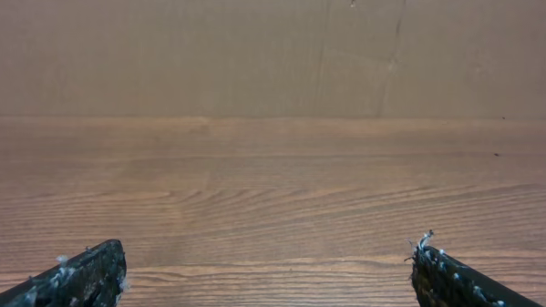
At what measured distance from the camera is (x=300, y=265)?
0.980 feet

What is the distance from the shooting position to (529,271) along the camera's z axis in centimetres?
30.4

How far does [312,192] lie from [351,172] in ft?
0.280

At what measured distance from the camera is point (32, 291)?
0.200 ft

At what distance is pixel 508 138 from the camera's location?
0.584 metres

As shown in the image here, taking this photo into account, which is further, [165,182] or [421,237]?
[165,182]

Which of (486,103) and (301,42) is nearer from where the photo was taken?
(301,42)

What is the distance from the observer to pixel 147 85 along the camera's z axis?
57.6 cm

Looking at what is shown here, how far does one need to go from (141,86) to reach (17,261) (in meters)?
0.374

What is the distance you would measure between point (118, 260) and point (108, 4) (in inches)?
21.93

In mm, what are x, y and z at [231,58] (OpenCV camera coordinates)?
(-80, -182, 568)

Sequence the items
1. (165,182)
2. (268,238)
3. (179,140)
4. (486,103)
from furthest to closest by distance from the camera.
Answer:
(486,103)
(179,140)
(165,182)
(268,238)

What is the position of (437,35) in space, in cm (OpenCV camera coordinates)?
(32.7, -23.3, 58.1)

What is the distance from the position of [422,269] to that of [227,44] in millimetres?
539

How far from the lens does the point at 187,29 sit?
537 millimetres

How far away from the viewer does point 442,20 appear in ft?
1.861

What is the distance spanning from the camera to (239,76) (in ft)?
1.919

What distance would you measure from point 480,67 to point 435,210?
1.369 ft

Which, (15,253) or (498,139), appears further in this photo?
(498,139)

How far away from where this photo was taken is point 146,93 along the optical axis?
584 millimetres

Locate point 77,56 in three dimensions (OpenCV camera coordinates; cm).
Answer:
(-35.8, -17.9, 54.0)

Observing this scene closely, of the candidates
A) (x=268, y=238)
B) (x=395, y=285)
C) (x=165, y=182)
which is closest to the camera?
(x=395, y=285)

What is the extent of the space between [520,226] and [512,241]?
0.131 feet
